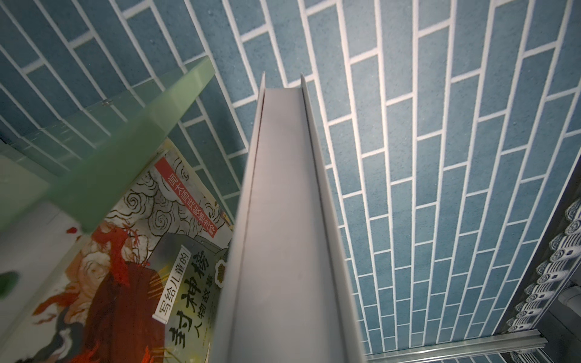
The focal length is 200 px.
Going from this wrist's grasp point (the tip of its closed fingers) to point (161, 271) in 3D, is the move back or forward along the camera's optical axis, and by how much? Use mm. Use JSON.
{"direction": "forward", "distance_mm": 60}

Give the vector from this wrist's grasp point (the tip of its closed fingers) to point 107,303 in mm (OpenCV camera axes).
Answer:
(-98, 4, 20)

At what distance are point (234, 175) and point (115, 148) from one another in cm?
27.7

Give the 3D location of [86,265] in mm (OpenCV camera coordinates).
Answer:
(-106, 33, 109)

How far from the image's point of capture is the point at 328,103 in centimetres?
28.2

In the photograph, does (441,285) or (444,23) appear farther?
(441,285)

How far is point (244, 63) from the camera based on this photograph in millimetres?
258

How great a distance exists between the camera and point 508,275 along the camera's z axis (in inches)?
18.45

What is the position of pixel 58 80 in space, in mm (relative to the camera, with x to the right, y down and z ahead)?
(-300, -150, 273)

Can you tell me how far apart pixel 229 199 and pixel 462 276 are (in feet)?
1.810

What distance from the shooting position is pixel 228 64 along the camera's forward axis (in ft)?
0.850

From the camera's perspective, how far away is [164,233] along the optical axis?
0.164m

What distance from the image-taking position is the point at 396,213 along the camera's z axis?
0.381m

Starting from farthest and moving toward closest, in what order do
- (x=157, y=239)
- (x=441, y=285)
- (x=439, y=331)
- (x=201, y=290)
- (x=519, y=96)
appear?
(x=439, y=331) > (x=441, y=285) > (x=519, y=96) > (x=201, y=290) > (x=157, y=239)

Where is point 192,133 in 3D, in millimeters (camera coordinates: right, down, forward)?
(-136, -91, 305)

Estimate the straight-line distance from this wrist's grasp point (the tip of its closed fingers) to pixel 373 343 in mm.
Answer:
738

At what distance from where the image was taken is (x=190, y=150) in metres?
0.319

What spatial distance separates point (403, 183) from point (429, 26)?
0.200 m

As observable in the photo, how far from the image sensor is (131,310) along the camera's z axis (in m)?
0.126

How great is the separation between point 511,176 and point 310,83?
0.367 metres

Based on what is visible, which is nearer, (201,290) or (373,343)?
(201,290)

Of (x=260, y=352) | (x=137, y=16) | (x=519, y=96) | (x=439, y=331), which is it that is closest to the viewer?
(x=260, y=352)

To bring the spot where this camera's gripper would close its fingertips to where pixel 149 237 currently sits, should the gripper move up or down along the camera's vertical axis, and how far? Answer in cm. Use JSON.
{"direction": "up", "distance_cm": 2.4}

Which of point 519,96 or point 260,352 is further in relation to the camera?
point 519,96

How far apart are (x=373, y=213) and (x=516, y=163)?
225 millimetres

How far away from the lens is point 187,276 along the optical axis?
0.579ft

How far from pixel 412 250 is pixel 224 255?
1.301ft
